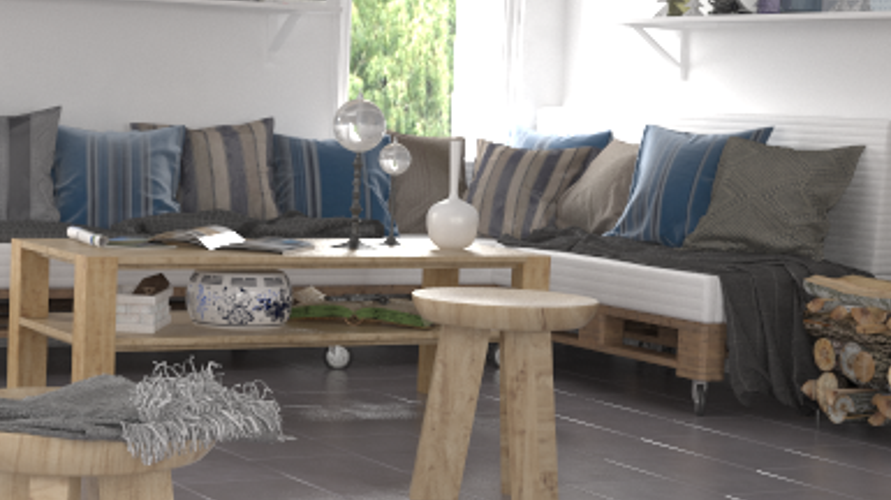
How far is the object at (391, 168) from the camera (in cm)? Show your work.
Edge pixels: (393, 134), (393, 236)
Physical size ≈ 30.7 cm
Size in the image = 236 − 134 = 102 px
Focal length ≈ 2050 px
Distance from the camera = focal length × physical size / size in the image = 2050 × 30.7 / 102 = 617.0 cm
